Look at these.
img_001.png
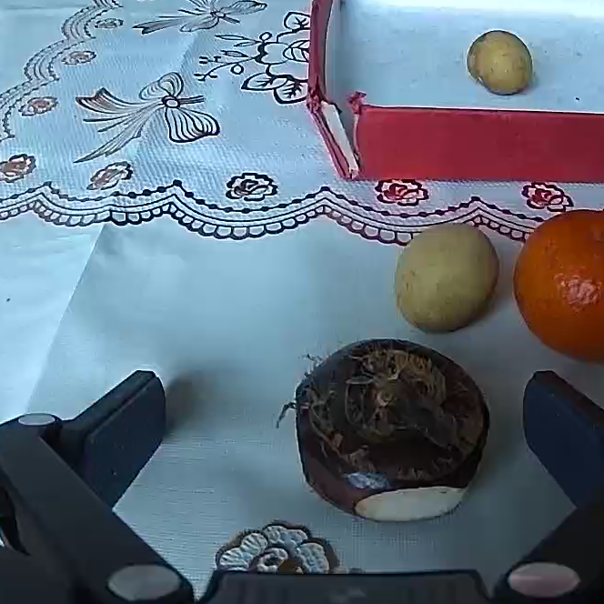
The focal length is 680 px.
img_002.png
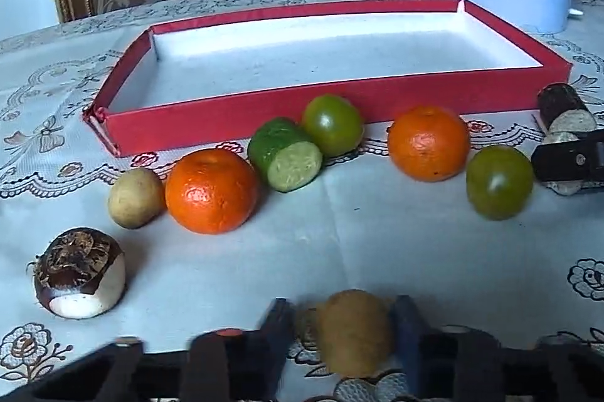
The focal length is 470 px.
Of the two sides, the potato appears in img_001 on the right.
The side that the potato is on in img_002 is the left.
